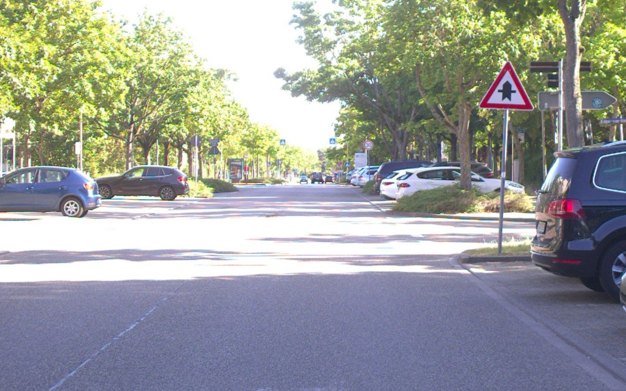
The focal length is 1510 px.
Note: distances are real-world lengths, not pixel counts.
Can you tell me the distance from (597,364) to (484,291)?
665cm

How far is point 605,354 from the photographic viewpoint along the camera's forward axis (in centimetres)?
1230

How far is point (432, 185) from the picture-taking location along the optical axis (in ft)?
165

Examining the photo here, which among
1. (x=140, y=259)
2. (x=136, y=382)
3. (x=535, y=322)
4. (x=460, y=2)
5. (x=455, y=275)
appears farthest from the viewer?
(x=460, y=2)

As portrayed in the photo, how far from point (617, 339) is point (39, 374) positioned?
5183 mm

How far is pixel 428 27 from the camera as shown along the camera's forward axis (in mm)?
44189

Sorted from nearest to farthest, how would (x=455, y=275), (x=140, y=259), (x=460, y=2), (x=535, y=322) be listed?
1. (x=535, y=322)
2. (x=455, y=275)
3. (x=140, y=259)
4. (x=460, y=2)

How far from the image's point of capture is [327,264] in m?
23.0

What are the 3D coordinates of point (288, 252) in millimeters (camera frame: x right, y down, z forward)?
(-409, 973, 25805)

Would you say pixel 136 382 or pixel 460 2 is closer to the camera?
pixel 136 382

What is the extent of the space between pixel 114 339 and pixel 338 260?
1109cm

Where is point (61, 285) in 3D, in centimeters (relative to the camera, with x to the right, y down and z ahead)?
(-318, 113, 1921)

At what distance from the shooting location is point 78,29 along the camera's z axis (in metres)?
62.0

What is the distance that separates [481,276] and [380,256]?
14.6ft

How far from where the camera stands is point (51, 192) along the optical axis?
4185 centimetres

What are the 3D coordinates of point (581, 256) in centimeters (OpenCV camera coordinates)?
(288, 65, 1622)

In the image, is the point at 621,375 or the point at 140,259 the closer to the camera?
the point at 621,375

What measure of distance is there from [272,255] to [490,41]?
2409 cm

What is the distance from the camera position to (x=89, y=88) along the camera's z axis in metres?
60.9

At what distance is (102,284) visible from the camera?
19276mm

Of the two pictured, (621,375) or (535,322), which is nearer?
(621,375)

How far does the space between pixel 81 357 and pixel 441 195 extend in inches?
1404

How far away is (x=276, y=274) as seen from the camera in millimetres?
21193
